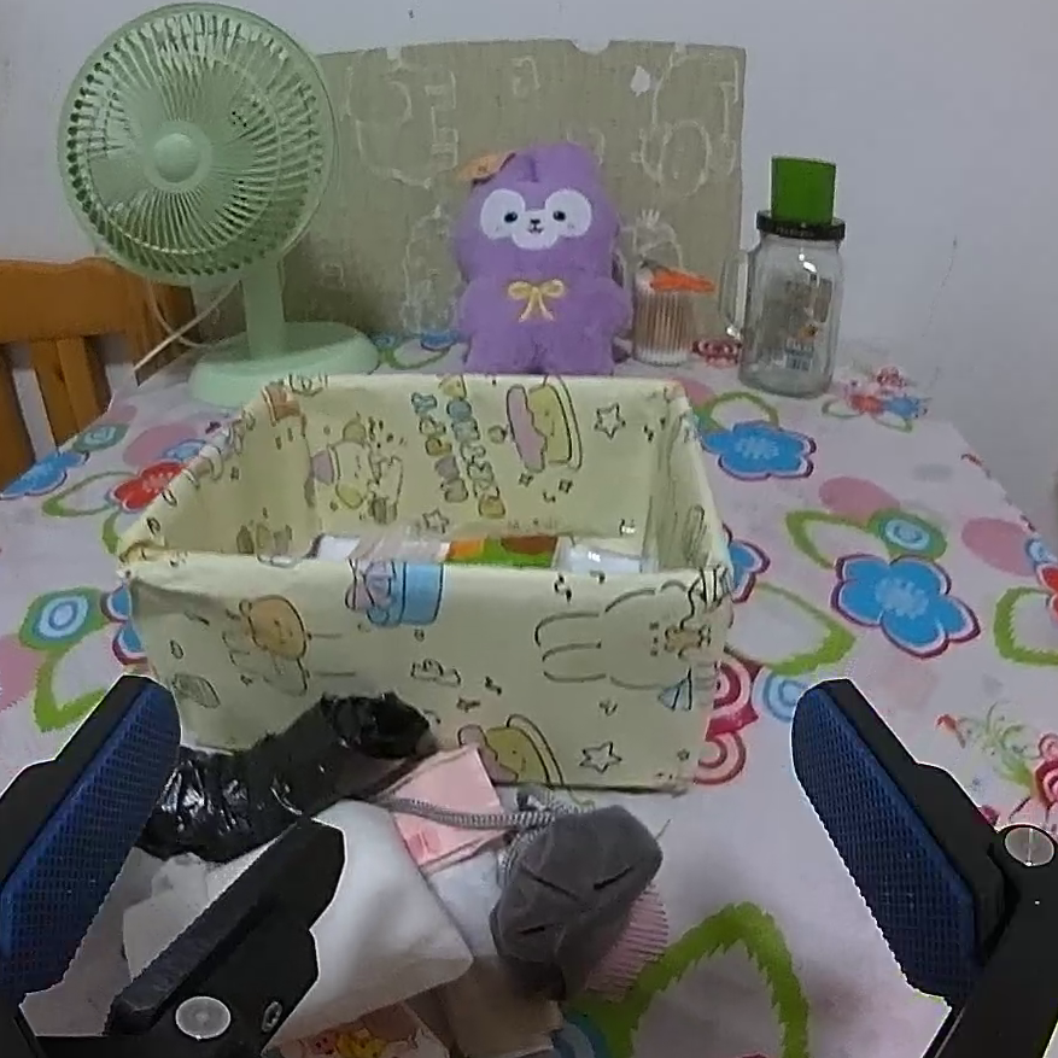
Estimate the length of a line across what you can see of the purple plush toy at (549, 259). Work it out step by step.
Actual span ≈ 12.6 cm
Opposite edges: (458, 264), (611, 257)
Span in pixels = √((611 - 458)² + (264 - 257)²) = 153 px
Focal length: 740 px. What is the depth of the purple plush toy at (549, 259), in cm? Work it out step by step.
Distance = focal length · actual span / span in pixels = 740 · 12.6 / 153 = 60.9 cm
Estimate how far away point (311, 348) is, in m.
0.634
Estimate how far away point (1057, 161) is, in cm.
53.5
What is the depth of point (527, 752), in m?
0.235
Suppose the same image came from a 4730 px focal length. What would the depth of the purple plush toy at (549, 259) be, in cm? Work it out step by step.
Distance = focal length · actual span / span in pixels = 4730 · 12.6 / 153 = 389.5 cm
